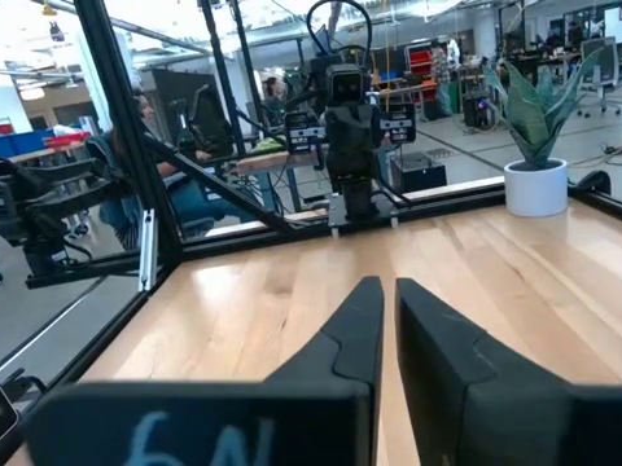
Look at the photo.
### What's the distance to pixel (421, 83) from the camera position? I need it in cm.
496.1 centimetres

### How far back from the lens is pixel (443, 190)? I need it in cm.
83.4 centimetres

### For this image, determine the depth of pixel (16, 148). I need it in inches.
142.9 inches

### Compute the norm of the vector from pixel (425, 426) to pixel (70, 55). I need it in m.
5.543 metres

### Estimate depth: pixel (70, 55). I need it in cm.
462.6 centimetres

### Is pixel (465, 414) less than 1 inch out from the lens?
No

